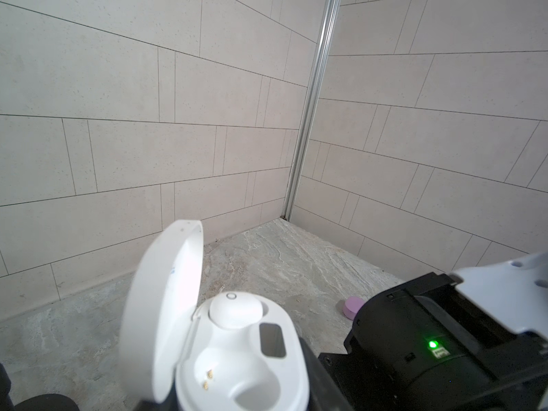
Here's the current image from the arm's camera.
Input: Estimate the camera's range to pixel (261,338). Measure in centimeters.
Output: 7.5 centimeters
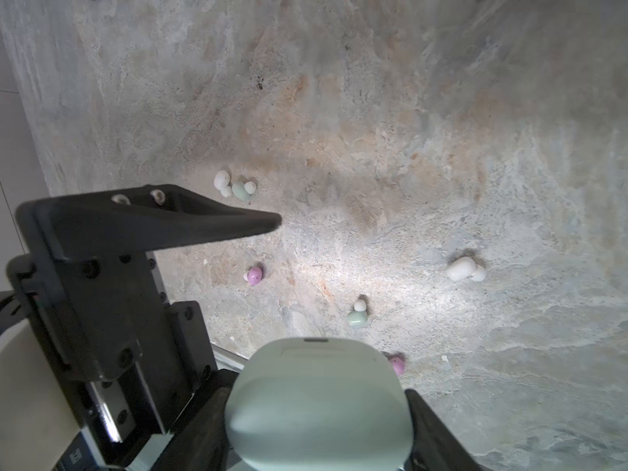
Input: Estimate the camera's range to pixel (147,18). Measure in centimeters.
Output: 30.3 centimeters
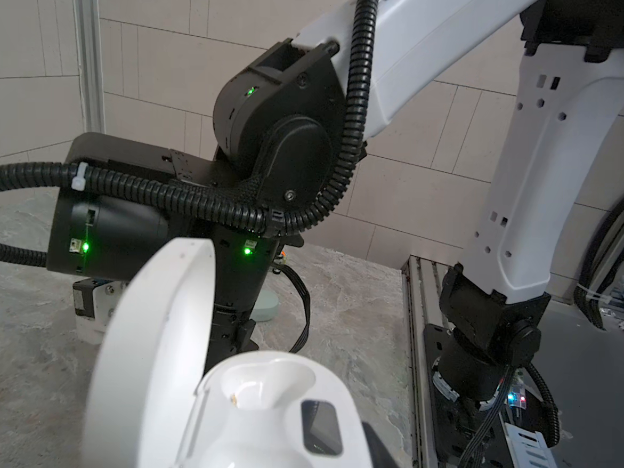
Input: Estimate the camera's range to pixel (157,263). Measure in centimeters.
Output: 7.3 centimeters
